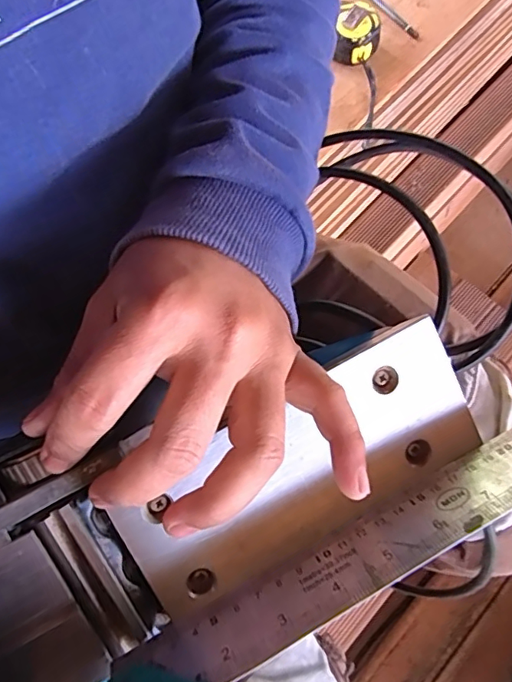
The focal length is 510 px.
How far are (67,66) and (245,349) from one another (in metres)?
0.13

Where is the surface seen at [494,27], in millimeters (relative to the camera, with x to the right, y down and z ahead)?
(355, -467, 738)

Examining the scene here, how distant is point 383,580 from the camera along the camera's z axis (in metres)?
0.21

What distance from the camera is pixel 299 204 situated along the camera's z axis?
0.777ft

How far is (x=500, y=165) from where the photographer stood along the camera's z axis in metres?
0.92

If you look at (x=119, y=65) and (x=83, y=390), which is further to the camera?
(x=119, y=65)

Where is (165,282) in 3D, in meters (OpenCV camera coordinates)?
(-0.033, -0.021, 0.182)

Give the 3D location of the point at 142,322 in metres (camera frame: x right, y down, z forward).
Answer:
(-0.039, -0.006, 0.176)

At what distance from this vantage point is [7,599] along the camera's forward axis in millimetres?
210

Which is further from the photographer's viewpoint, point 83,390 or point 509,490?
point 509,490

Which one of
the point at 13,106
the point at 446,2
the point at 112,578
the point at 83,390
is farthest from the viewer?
the point at 446,2

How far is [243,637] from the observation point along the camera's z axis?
8.14 inches

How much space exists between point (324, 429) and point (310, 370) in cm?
2.5

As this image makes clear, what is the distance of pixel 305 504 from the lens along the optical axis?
229 millimetres

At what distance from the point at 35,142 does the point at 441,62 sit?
659 millimetres

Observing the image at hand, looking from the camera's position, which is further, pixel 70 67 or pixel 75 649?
pixel 75 649

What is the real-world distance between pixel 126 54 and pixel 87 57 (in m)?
0.02

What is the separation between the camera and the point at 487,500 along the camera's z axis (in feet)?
0.71

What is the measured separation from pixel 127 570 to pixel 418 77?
2.244 ft

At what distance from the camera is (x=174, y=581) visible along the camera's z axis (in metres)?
0.22

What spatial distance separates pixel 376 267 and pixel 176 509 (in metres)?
0.23

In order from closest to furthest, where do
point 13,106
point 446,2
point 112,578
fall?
point 13,106, point 112,578, point 446,2

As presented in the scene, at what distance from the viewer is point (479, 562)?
0.32 meters
